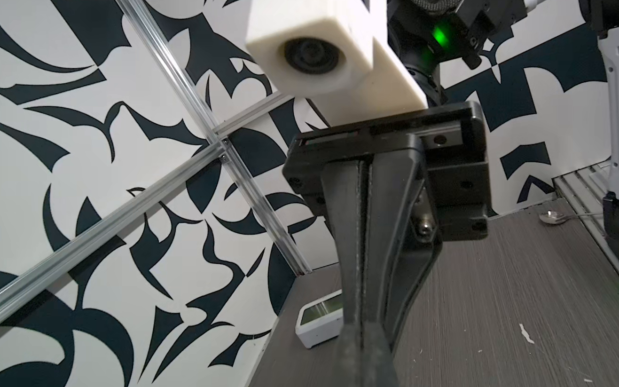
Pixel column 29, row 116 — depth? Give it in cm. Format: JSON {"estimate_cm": 58.4}
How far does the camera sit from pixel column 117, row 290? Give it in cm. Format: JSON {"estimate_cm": 62.5}
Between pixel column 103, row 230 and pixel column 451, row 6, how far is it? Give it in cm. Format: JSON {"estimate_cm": 62.8}
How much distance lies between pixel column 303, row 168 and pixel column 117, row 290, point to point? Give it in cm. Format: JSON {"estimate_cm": 58.7}
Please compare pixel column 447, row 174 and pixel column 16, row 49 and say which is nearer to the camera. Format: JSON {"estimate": "pixel column 447, row 174"}
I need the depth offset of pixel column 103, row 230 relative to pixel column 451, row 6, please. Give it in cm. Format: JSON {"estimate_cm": 41.8}
